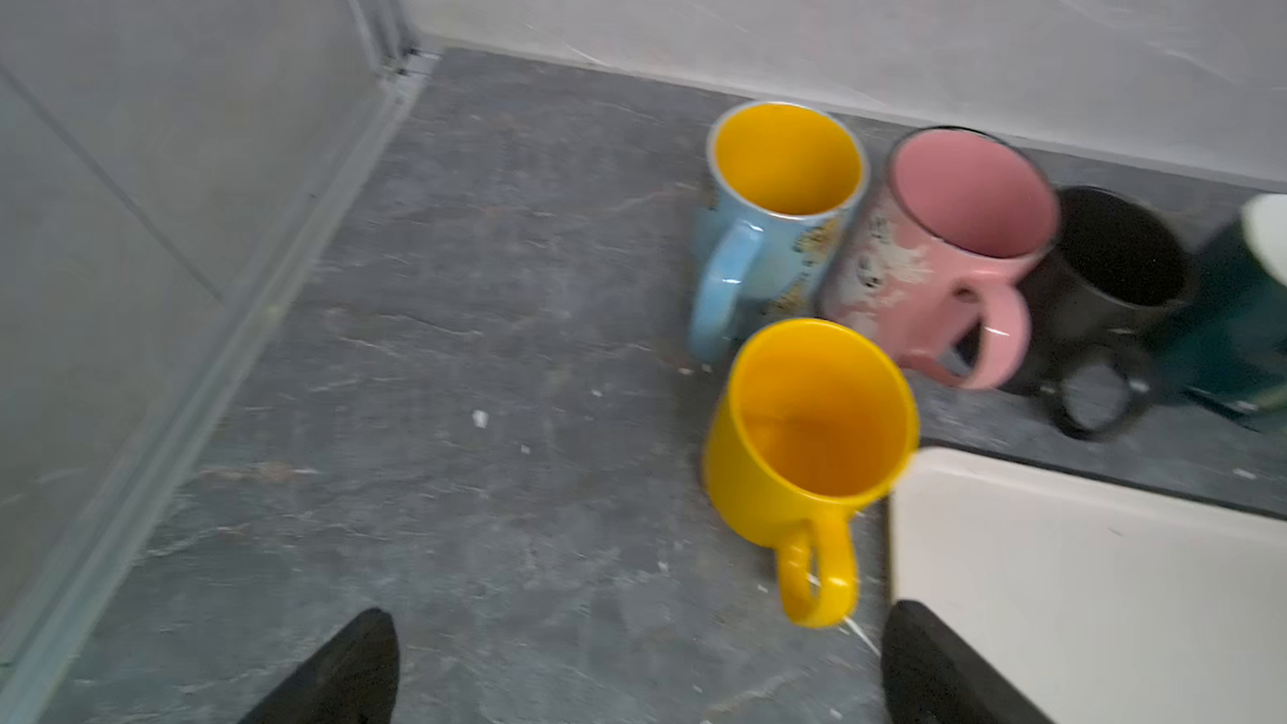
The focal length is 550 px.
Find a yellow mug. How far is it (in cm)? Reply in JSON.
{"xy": [815, 433], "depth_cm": 30.7}
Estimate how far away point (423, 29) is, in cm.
54.2
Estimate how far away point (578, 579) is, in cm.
28.9
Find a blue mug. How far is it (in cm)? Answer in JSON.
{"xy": [787, 160], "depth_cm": 32.8}
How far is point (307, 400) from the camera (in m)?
0.331
